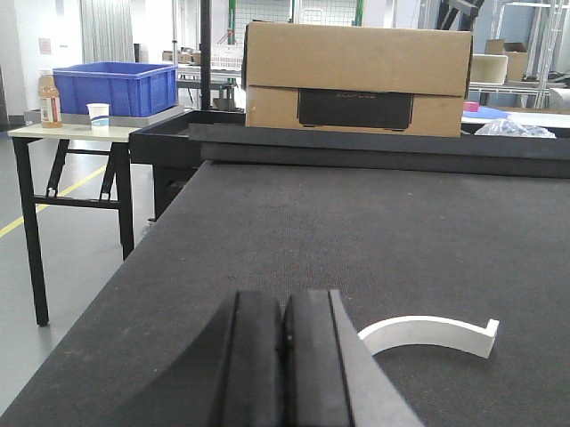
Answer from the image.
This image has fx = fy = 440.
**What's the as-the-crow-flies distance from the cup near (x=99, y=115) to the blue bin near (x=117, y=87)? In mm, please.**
About 131 mm

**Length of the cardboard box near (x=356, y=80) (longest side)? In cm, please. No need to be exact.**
About 47 cm

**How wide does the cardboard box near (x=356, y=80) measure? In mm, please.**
About 214 mm

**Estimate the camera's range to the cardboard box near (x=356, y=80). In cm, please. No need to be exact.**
About 91 cm

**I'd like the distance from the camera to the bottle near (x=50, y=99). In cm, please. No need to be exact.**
About 141 cm

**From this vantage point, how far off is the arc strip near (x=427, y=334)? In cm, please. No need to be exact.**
About 37 cm

